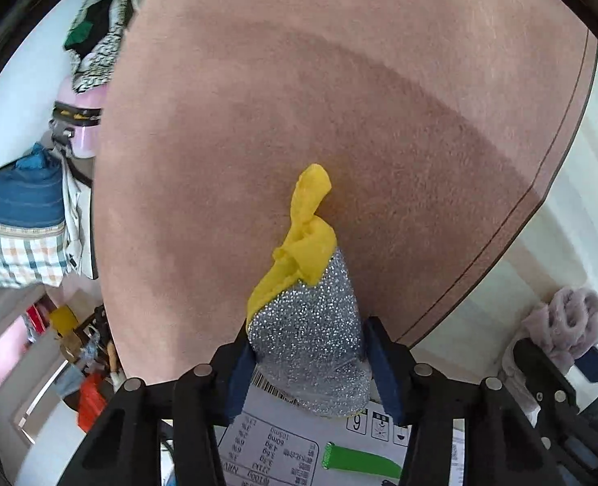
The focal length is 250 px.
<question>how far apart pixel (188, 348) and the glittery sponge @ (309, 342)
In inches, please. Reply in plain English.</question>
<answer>Pixel (188, 348) and the glittery sponge @ (309, 342) are 5.2 inches apart.</answer>
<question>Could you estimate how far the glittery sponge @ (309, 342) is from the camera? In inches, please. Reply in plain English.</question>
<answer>The depth of the glittery sponge @ (309, 342) is 3.4 inches.</answer>
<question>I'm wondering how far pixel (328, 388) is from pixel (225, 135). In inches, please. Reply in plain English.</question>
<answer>Pixel (328, 388) lies at a distance from pixel (225, 135) of about 4.7 inches.</answer>
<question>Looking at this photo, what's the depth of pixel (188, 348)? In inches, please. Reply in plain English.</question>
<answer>Along the camera's viewing axis, pixel (188, 348) is 6.7 inches out.</answer>
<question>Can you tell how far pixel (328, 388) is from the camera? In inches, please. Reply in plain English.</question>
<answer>From the look of it, pixel (328, 388) is 3.9 inches from the camera.</answer>
